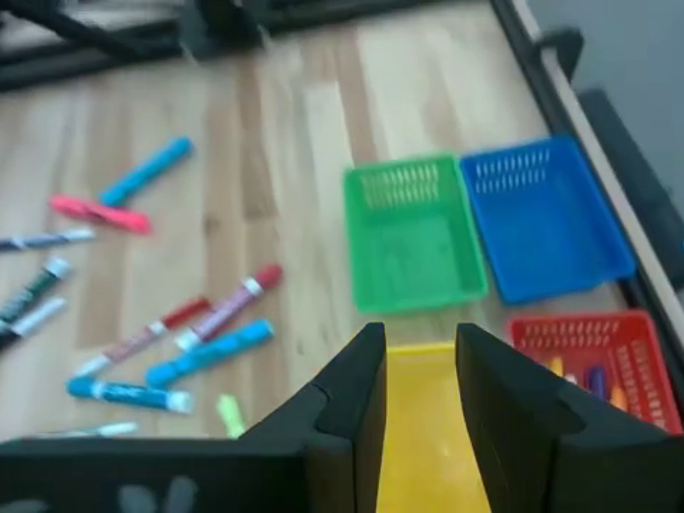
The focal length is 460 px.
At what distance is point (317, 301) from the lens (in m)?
0.461

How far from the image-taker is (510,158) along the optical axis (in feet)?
1.470

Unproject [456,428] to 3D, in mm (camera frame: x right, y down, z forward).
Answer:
(98, 145, 384)

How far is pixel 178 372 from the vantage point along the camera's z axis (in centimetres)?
43.8

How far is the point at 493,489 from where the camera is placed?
0.080 m

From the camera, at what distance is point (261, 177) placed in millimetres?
541

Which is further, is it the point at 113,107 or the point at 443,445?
the point at 113,107

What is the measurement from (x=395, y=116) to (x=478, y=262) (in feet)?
0.797

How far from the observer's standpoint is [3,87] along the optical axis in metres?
0.675

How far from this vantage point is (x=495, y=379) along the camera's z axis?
7.6cm

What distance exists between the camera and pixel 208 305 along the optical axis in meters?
0.476

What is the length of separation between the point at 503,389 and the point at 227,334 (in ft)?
1.315

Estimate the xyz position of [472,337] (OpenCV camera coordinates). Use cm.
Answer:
(2.7, 1.7, 9.4)

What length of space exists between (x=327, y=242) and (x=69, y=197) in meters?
0.325

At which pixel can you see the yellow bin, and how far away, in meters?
(416,415), 0.394 meters

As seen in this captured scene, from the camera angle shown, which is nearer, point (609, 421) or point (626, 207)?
point (609, 421)

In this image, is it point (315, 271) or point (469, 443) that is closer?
point (469, 443)

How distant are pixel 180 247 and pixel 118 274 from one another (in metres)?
0.070

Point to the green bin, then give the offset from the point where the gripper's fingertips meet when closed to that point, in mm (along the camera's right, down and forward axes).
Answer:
[413,252], offset (55, -23, 358)
